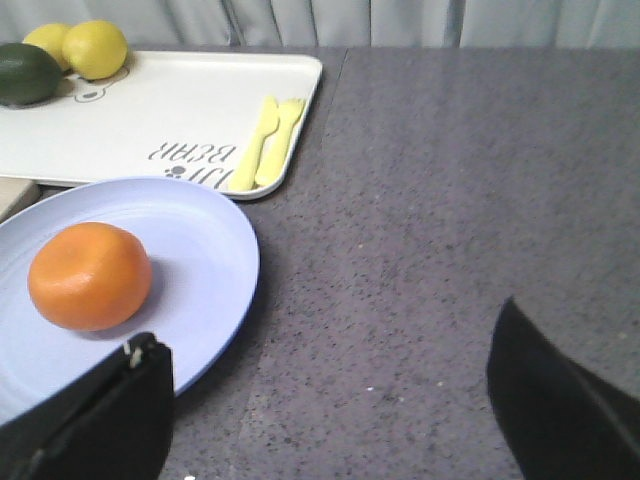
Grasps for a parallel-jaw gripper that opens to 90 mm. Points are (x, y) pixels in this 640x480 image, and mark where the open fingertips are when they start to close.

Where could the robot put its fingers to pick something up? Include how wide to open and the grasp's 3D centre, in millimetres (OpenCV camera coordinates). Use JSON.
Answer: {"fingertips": [[26, 318], [158, 250]], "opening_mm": 90, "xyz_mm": [-148, 36, 332]}

